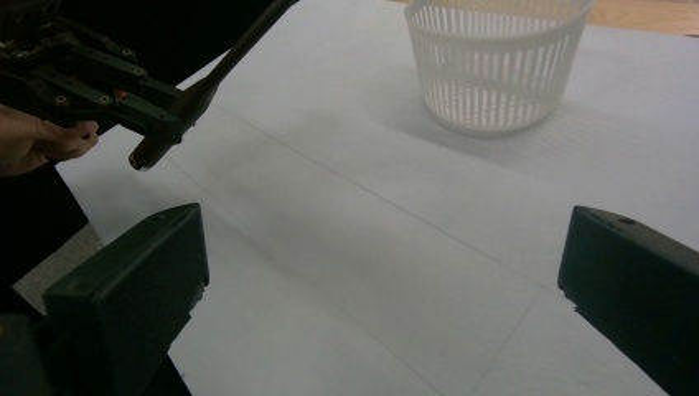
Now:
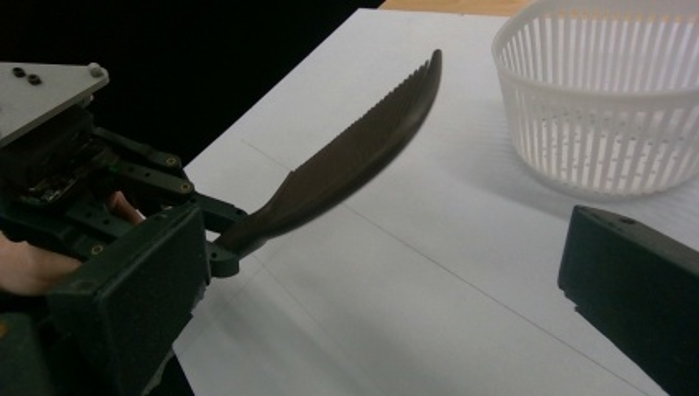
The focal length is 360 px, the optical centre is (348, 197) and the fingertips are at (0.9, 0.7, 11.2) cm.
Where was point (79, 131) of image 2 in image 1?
[50, 4]
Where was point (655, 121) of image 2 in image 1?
[526, 69]
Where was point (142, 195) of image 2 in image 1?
[98, 79]
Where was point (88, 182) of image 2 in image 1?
[52, 54]
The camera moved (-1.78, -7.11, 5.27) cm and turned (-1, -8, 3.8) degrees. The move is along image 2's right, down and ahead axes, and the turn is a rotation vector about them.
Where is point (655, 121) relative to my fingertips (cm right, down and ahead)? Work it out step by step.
Same point in image 1: (526, 69)
Lens distortion: small
Without the rotation = (526, 69) rotated by (1, 8, -3.8) degrees = (585, 36)
Parallax in y = 36 - 121 = -85 px
Pixels from centre = 36 - 197 = -161 px
Depth = (focal length * move down - pixels from centre * move ahead) / parallax = (360 * (-7.11) - (-161) * 5.27) / (-85) = (-2559.6 - (-848.47)) / (-85) = -1711.13 / (-85) = 20.1 cm
Right of the camera: about 17.3 cm
Down from the camera: about -4.3 cm
Offset = (right, down, depth) - fingertips = (17.3, -4.3, 20.1) - (0.9, 0.7, 11.2) = (16.4, -5.0, 8.9) cm
If I closed now, would that point be between the fingertips? no
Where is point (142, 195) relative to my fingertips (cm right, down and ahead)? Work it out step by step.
Same point in image 1: (98, 79)
Lens distortion: small
Without the rotation = (98, 79) rotated by (1, 8, -3.8) degrees = (159, 96)
Parallax in y = 96 - 195 = -99 px
Pixels from centre = 96 - 197 = -101 px
Depth = (focal length * move down - pixels from centre * move ahead) / parallax = (360 * (-7.11) - (-101) * 5.27) / (-99) = (-2559.6 - (-532.27)) / (-99) = -2027.33 / (-99) = 20.5 cm
Right of the camera = (x - centre x) * depth / focal length = (142 - 348) * 20.5 / 360 = -11.7 cm
Down from the camera = (y - centre y) * depth / focal length = (195 - 197) * 20.5 / 360 = -0.1 cm
Offset = (right, down, depth) - fingertips = (-11.7, -0.1, 20.5) - (0.9, 0.7, 11.2) = (-12.6, -0.8, 9.3) cm
If I closed now, would that point be between the fingertips? no
